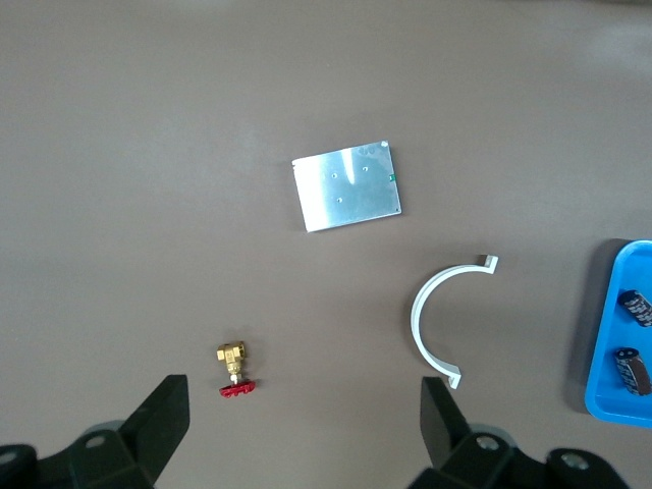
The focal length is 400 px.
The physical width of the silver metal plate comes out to 12.9 centimeters.
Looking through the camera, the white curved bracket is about 56.6 centimeters away.
